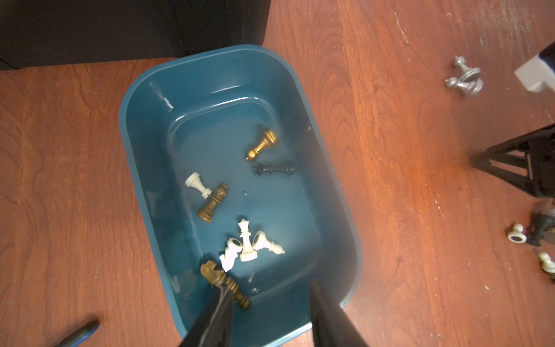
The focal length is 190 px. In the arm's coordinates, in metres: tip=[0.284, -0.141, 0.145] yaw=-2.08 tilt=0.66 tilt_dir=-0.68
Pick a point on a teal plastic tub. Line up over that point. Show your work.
Teal plastic tub: at (199, 106)
Going straight down, the gripper lands at: (259, 245)
Offset right in the image ≈ -0.072 m
Offset up in the image ≈ 0.152 m
Image right, in the arm's axes = (cos(yaw), sin(yaw)) = (cos(-2.08), sin(-2.08)) = (-0.487, -0.873)
Image up, in the arm's axes = (-sin(yaw), cos(yaw)) = (0.873, -0.487)
Move = offset right × image right + offset up × image up = -0.072 × (-0.487, -0.873) + 0.152 × (0.873, -0.487) = (0.168, -0.011) m
Goal = tip + move = (0.284, -0.141) + (0.168, -0.011) = (0.452, -0.152) m
Distance to move = √(0.168² + (-0.011)²) = 0.168 m
Lined up before moving (within 0.02 m)? 0.168 ≥ 0.02, so no
